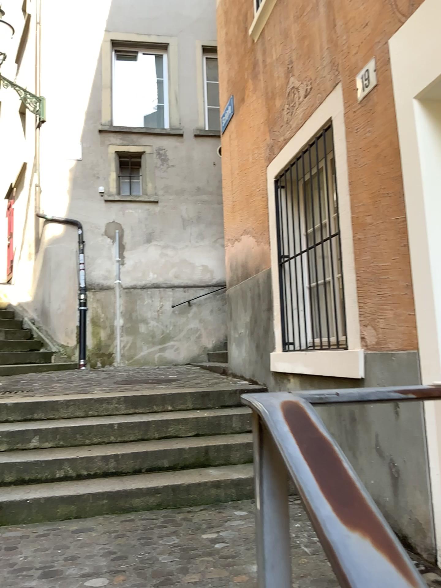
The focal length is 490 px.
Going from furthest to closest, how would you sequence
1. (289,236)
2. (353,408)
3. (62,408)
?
1. (289,236)
2. (62,408)
3. (353,408)

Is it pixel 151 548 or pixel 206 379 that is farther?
pixel 206 379

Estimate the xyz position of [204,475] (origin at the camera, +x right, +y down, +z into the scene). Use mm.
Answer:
(-110, 1181, 3172)

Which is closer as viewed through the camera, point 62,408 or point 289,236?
point 62,408

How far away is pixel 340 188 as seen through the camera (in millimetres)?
2943

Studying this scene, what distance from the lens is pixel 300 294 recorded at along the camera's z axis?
3.91 m

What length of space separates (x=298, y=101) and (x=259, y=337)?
1.94 meters

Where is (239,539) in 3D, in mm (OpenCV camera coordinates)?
(87, 1235, 2455)

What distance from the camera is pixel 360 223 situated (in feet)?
8.82

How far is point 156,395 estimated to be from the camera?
4000 mm

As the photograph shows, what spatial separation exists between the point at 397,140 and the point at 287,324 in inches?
73.8

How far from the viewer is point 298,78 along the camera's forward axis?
351 centimetres

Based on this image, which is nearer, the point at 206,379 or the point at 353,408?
the point at 353,408

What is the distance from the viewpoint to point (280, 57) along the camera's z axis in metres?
3.87

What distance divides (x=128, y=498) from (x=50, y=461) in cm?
62

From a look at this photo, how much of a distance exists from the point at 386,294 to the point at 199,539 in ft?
5.08

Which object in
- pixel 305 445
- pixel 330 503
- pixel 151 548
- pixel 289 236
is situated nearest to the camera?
pixel 330 503

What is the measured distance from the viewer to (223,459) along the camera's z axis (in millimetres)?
3418

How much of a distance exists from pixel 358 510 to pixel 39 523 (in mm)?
2866

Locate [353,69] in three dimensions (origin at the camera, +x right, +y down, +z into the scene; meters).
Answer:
(0.74, -1.25, 2.76)

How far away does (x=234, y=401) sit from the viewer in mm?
4125

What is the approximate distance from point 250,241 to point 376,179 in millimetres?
2275

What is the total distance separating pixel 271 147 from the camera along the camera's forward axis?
401cm
